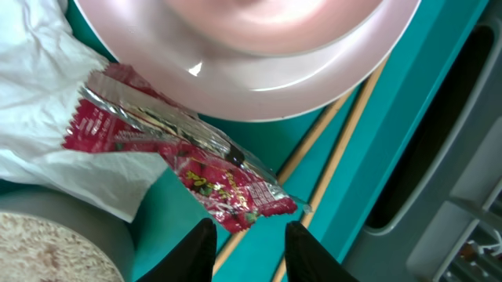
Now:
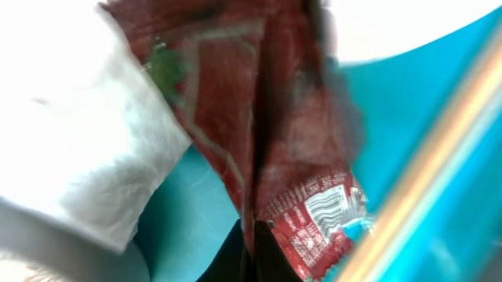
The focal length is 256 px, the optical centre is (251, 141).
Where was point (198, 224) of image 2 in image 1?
[171, 214]
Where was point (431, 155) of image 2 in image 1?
[329, 174]
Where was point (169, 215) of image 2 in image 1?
[151, 207]
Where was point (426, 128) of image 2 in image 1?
[326, 157]
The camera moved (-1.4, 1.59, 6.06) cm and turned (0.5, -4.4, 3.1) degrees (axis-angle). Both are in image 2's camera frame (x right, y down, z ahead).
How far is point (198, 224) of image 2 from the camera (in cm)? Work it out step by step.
In image 1: (171, 214)
Lens distortion: small
Without the rotation = (171, 214) rotated by (-0.5, 4.4, -3.1) degrees = (196, 219)
Disparity in y = 219 - 224 = -5 px, too small to triangulate
Depth ≈ 12.8 cm
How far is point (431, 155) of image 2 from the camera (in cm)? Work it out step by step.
In image 1: (329, 174)
Lens distortion: small
Without the rotation = (329, 174) rotated by (-0.5, 4.4, -3.1) degrees = (353, 172)
Disparity in x = 353 - 431 = -78 px
Pixels from centre = 353 - 251 = 102 px
Depth = (focal length × move right - pixels from centre × move ahead) / disparity = (256 × (-1.4) - 102 × 6.06) / (-78) = (-358.4 - 618.12) / (-78) = -976.52 / (-78) = 12.5 cm
